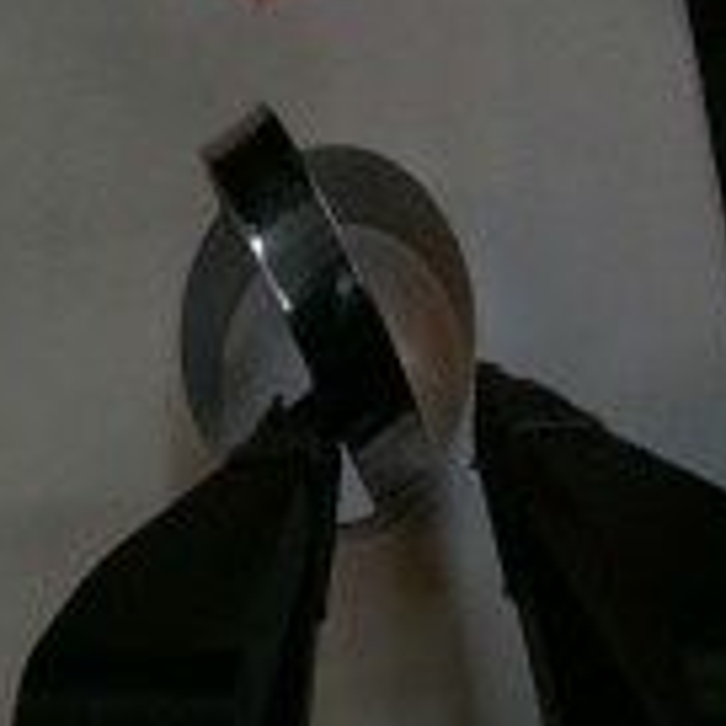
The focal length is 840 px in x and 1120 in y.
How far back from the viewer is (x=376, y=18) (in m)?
0.196

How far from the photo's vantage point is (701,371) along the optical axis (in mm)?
179

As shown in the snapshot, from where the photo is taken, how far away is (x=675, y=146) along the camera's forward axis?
0.616 ft

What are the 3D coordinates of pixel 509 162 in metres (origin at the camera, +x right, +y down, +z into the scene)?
(0.033, -0.034, 0.189)

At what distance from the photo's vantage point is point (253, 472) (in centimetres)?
10.7

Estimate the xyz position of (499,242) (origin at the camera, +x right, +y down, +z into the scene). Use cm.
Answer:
(3.0, -2.0, 18.6)

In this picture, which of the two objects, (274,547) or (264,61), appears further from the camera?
(264,61)

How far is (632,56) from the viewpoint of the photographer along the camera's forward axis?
7.56 inches

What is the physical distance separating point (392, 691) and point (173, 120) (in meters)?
0.108

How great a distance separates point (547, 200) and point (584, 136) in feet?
0.048

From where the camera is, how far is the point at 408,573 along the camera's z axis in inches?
6.90

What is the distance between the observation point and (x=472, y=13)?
0.641 feet

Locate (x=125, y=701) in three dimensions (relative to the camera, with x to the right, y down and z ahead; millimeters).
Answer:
(-20, 22, 72)

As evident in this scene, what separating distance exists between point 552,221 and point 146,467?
0.098 metres

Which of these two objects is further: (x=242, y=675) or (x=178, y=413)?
(x=178, y=413)

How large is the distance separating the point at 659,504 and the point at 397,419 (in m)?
0.042

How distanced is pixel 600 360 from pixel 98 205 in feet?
0.380

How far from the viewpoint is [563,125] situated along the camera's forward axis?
0.190 meters

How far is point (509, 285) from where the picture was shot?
0.184 m

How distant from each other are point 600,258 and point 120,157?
0.111 m
